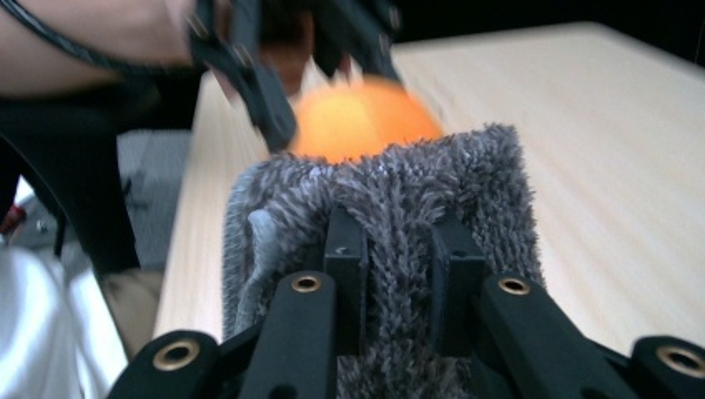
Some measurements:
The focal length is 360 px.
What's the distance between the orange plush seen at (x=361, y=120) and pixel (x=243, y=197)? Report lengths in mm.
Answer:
53 mm
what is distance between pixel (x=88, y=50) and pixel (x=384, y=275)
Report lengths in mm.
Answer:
331 mm
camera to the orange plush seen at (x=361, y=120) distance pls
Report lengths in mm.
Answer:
126 mm
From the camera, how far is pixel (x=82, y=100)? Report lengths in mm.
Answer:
328 mm
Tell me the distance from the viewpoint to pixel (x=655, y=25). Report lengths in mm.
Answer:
1085 mm
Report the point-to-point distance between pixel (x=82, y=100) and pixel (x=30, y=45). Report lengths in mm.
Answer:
53 mm
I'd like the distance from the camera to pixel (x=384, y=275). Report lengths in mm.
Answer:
80 mm
